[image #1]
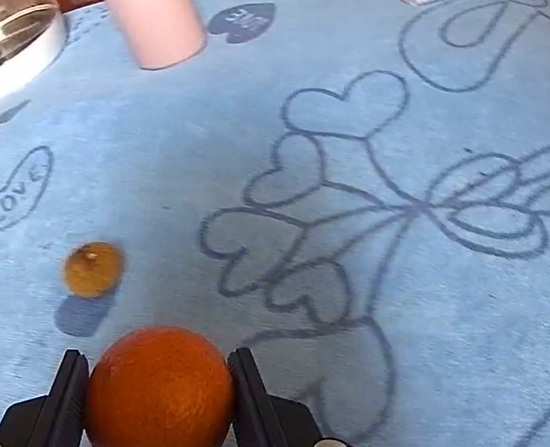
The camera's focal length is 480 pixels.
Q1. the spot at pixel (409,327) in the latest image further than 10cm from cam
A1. Yep

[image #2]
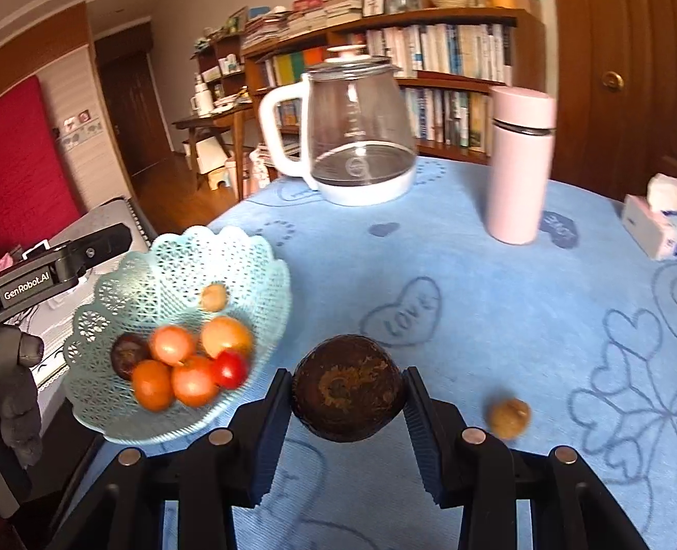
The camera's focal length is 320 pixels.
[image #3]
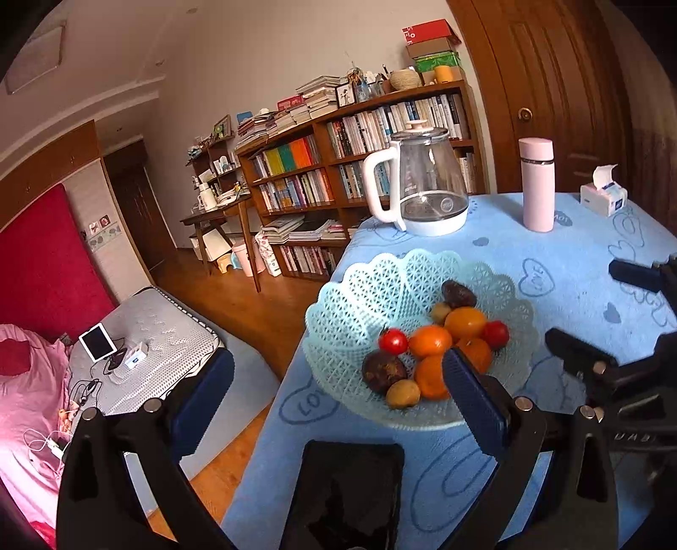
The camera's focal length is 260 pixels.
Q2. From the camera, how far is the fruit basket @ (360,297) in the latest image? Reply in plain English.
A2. It's about 29.3cm away.

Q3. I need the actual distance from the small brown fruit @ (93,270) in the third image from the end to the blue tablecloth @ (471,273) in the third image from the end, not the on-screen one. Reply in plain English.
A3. That's roughly 16.1cm.

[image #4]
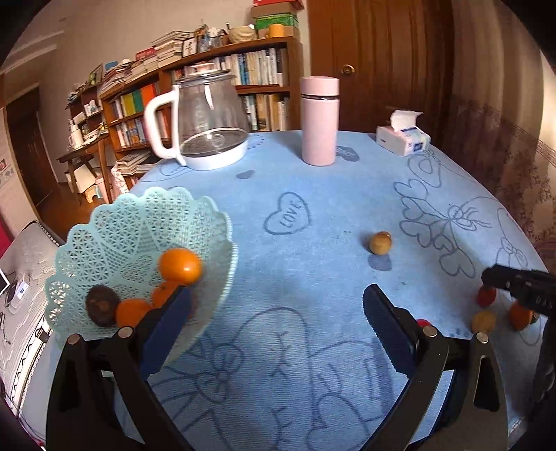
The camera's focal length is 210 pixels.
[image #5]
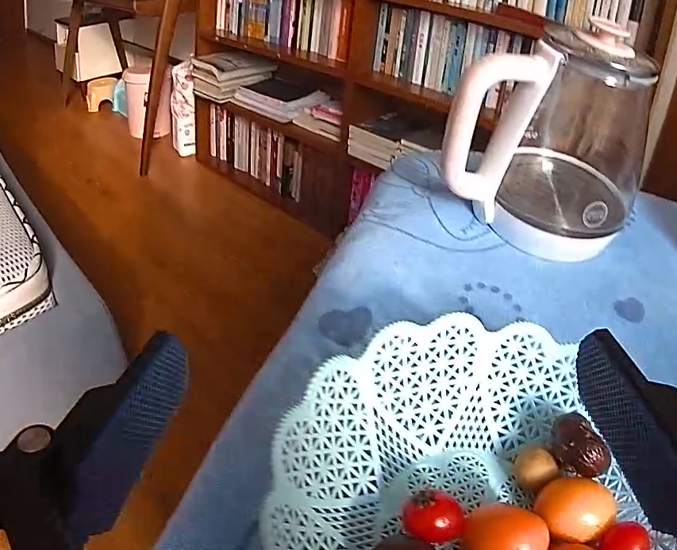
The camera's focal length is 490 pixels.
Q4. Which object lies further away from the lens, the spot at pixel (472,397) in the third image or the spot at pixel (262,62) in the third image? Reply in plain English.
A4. The spot at pixel (262,62) in the third image is the farther one.

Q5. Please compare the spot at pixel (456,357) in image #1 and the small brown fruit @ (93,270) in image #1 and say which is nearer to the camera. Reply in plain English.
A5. It's the spot at pixel (456,357) in image #1.

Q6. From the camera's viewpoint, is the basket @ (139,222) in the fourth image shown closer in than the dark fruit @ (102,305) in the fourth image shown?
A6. Nope

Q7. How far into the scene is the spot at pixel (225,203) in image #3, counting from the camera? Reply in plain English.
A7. That's 184.0cm.

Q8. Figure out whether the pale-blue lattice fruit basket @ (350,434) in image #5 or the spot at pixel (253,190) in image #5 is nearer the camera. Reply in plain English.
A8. the pale-blue lattice fruit basket @ (350,434) in image #5

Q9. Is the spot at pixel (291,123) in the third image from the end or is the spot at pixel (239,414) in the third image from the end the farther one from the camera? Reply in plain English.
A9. Probably the spot at pixel (291,123) in the third image from the end.

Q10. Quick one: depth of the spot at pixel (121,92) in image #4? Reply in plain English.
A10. That's 107.5cm.

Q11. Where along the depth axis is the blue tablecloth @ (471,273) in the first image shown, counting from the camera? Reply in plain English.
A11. It's 18.0cm away.

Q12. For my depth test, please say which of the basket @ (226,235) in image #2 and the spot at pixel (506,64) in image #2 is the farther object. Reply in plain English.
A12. It would be the spot at pixel (506,64) in image #2.

